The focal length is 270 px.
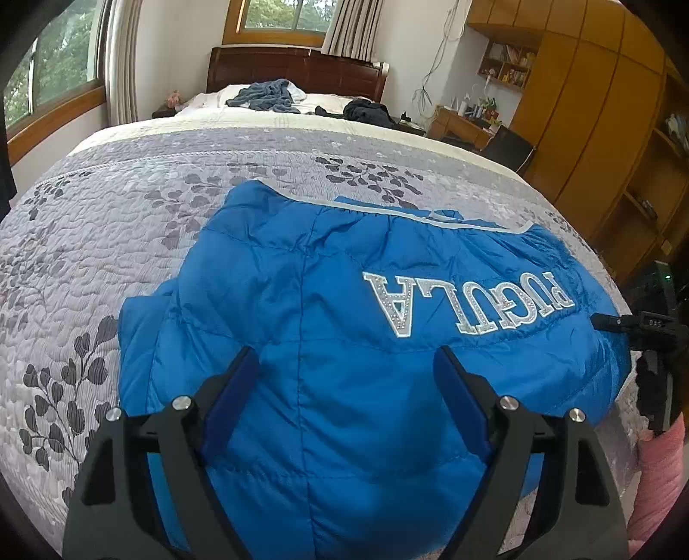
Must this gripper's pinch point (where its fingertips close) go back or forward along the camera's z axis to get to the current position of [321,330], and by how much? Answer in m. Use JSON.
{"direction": "forward", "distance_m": 0.029}

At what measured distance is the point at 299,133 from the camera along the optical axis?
49.3 cm

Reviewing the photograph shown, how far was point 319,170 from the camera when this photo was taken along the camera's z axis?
15.55 inches

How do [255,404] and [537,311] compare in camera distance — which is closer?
[255,404]

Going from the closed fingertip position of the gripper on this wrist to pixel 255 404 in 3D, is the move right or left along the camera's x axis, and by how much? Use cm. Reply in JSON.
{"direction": "left", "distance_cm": 4.8}

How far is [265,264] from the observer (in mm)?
180

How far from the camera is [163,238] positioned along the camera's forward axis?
0.767ft

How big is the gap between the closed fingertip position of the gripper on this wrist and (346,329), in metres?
0.033

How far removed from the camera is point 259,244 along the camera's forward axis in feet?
0.628

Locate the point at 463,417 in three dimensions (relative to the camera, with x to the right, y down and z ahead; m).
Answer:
(0.047, 0.054, 0.089)

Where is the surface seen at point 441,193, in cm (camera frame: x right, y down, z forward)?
(17.8, -17.0, 45.5)

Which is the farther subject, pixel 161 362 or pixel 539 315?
pixel 539 315

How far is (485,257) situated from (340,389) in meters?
0.205

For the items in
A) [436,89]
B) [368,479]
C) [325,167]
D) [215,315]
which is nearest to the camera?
[368,479]

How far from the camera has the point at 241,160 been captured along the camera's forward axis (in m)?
0.372

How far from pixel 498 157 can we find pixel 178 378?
2252 mm

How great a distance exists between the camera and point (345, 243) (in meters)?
0.215

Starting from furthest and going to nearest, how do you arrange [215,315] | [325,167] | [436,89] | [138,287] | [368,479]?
[436,89] > [325,167] > [138,287] > [215,315] > [368,479]

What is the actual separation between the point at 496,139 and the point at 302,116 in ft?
6.019

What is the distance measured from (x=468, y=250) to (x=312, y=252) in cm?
16.6

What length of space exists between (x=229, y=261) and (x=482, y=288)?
213 mm

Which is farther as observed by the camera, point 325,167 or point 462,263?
point 325,167

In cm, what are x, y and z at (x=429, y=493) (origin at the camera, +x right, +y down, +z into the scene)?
(4.6, 11.5, 10.6)

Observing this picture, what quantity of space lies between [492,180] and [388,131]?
0.327m

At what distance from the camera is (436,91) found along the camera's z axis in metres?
2.282

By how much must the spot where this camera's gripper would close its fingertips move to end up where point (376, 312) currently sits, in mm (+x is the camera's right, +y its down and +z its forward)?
(20, -16, 46)

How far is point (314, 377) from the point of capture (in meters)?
0.140
